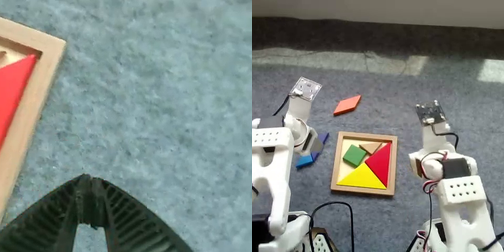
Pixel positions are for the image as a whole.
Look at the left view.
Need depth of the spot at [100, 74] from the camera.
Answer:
The depth is 174 mm.
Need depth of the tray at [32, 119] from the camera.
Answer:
The depth is 163 mm.
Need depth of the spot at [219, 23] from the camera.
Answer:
The depth is 180 mm.
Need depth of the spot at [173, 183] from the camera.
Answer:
The depth is 177 mm.
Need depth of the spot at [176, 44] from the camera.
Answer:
The depth is 177 mm.
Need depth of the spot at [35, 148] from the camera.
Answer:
The depth is 172 mm.
